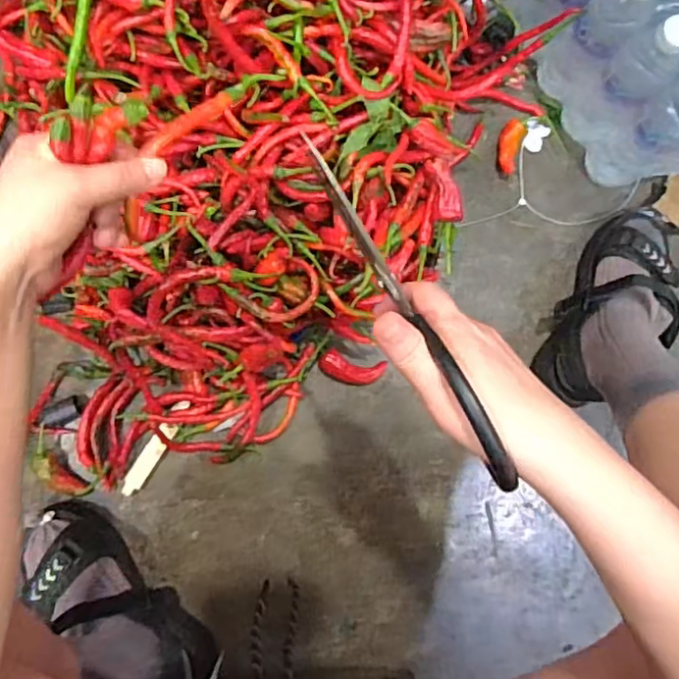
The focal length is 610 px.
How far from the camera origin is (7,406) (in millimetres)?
326

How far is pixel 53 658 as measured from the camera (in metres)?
0.475

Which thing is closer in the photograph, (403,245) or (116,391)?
(403,245)

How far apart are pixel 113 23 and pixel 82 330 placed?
317 millimetres

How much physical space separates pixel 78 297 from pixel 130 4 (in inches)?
12.27

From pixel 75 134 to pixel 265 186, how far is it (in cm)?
23.5

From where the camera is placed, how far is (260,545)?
0.720m

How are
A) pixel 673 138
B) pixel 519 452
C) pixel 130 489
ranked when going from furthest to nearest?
pixel 130 489 > pixel 673 138 > pixel 519 452

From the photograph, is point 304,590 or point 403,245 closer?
point 403,245

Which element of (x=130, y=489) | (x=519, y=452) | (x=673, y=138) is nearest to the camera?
(x=519, y=452)

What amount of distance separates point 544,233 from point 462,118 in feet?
0.573

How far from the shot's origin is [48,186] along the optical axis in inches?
12.88

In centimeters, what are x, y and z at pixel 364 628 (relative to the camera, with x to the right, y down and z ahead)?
(2.8, 32.0, 72.1)

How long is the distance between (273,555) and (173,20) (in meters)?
0.568

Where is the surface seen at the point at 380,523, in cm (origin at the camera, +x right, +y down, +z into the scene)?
(4.7, 20.7, 72.7)

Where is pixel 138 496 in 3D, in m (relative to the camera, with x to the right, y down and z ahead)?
(-0.228, 0.175, 0.716)

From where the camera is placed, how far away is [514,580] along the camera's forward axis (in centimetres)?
73.3

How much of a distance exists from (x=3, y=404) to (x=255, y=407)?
375 millimetres

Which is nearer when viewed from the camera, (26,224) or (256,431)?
(26,224)

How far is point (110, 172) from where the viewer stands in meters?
0.337

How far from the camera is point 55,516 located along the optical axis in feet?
2.185

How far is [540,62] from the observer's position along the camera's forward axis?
0.735 m

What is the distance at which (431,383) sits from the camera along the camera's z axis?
0.313 meters
